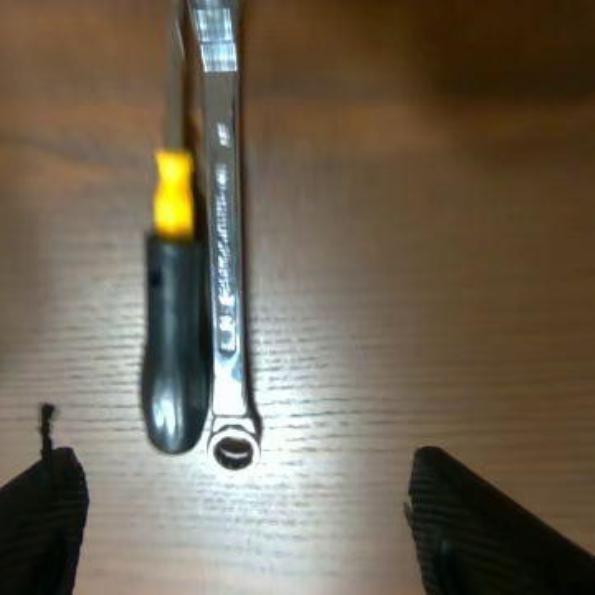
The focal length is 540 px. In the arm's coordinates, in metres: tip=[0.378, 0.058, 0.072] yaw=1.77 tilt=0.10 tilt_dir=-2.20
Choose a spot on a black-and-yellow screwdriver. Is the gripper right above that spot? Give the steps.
Black-and-yellow screwdriver: at (167, 314)
Going straight down, the gripper lands at: (263, 314)
Gap right in the image ~ -0.028 m
Gap up in the image ~ 0.005 m
Image right, in the arm's axes = (cos(yaw), sin(yaw)) = (cos(1.77), sin(1.77)) = (-0.198, 0.980)
Image up, in the arm's axes = (-sin(yaw), cos(yaw)) = (-0.980, -0.198)
Move = gap right * image right + gap up * image up = -0.028 * (-0.198, 0.980) + 0.005 * (-0.980, -0.198) = (0.001, -0.028) m
Goal = tip + move = (0.378, 0.058) + (0.001, -0.028) = (0.379, 0.030) m
Length of the move = sqrt(0.001**2 + (-0.028)**2) = 0.028 m
Lined up (within 0.02 m)? 0.028 >= 0.02, so no
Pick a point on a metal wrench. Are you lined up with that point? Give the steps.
Metal wrench: at (222, 248)
Going straight down, the gripper lands at: (263, 314)
Gap right in the image ~ -0.013 m
Gap up in the image ~ 0.023 m
Image right, in the arm's axes = (cos(yaw), sin(yaw)) = (cos(1.77), sin(1.77)) = (-0.198, 0.980)
Image up, in the arm's axes = (-sin(yaw), cos(yaw)) = (-0.980, -0.198)
Move = gap right * image right + gap up * image up = -0.013 * (-0.198, 0.980) + 0.023 * (-0.980, -0.198) = (-0.020, -0.017) m
Goal = tip + move = (0.378, 0.058) + (-0.020, -0.017) = (0.358, 0.041) m
Length of the move = sqrt((-0.020)**2 + (-0.017)**2) = 0.026 m
Lined up (within 0.02 m)? 0.026 >= 0.02, so no
